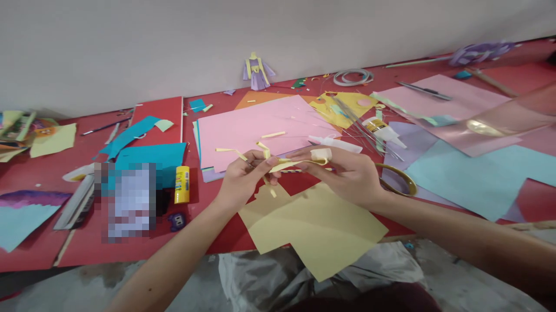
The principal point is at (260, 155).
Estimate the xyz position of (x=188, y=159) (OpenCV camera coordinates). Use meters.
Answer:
(-0.175, 0.014, 0.330)

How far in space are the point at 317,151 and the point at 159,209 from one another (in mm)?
304

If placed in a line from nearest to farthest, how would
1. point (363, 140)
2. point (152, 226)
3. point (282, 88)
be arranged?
1. point (152, 226)
2. point (363, 140)
3. point (282, 88)

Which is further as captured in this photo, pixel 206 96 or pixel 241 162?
pixel 206 96

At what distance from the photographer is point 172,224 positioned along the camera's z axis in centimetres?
25.2

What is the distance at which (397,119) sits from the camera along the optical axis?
0.310 meters

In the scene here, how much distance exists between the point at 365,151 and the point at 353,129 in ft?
0.237

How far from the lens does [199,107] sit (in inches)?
16.55

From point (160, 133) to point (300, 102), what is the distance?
40.1 cm

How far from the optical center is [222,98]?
43.3 cm

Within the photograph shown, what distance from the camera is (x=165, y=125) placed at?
0.380m

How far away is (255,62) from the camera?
376 mm

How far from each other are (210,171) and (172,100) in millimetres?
367

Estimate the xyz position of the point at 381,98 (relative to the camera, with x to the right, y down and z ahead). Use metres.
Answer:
(0.301, -0.188, 0.342)

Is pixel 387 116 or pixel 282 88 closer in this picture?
pixel 387 116

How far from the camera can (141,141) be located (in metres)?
0.360

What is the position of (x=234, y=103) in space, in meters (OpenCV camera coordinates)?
(-0.082, -0.208, 0.412)

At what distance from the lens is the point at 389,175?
25.0cm

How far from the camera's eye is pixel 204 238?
7.48 inches

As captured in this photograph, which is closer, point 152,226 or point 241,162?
point 241,162

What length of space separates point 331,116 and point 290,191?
262mm

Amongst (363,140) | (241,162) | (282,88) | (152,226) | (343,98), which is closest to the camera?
(241,162)

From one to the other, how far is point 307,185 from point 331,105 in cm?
28.3
